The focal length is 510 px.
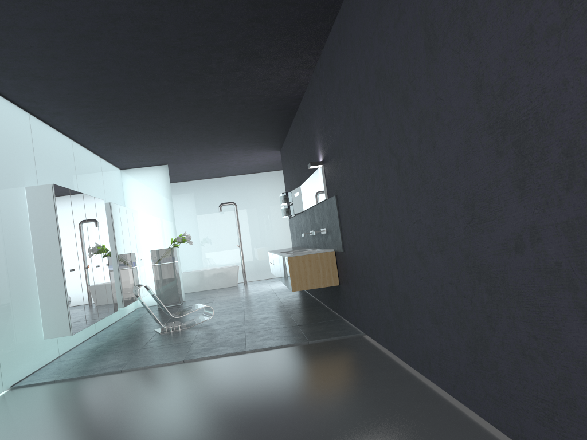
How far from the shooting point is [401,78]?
4.00m

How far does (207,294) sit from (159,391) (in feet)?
33.1

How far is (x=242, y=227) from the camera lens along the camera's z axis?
17.9 m

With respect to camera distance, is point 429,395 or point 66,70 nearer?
point 429,395

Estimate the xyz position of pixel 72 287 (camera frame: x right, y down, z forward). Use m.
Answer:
(-3.30, 0.85, 7.59)

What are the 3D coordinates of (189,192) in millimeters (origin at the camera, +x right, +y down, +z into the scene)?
(-3631, -1337, 17739)

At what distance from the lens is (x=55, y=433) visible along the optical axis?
425cm

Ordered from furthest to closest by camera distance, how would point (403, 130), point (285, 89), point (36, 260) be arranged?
point (285, 89) > point (36, 260) > point (403, 130)

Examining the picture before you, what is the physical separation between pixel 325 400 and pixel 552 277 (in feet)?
7.72

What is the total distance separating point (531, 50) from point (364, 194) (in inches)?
132

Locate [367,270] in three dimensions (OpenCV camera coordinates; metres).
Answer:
(0.86, 0.46, 5.94)

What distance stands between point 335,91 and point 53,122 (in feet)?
16.5

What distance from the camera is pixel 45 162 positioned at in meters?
8.26

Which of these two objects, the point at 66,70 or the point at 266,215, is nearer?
the point at 66,70

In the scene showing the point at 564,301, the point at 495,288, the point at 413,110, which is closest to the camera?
the point at 564,301

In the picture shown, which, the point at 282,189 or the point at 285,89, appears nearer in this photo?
the point at 285,89

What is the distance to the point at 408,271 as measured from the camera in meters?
4.45

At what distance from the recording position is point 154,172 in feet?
45.5

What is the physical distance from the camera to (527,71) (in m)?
2.36

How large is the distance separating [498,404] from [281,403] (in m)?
1.82

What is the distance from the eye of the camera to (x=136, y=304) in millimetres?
13607

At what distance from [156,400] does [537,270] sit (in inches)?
146

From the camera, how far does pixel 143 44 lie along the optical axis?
231 inches
